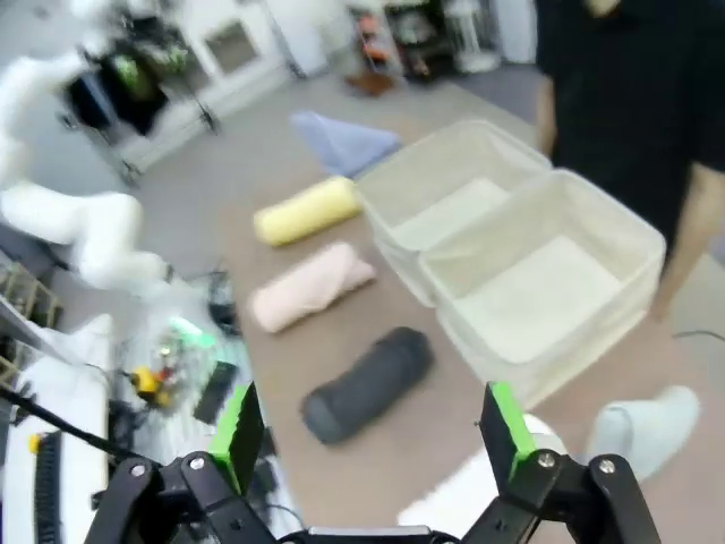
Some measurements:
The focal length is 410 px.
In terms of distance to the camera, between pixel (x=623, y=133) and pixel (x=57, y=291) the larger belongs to pixel (x=57, y=291).
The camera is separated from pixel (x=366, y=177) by 70.9 cm.
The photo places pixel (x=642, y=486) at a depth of 38.6 cm.
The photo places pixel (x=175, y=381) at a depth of 94.5 cm.
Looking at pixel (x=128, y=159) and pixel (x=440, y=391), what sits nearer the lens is pixel (x=440, y=391).
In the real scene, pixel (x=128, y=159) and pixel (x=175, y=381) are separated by 361.6 cm, point to point.
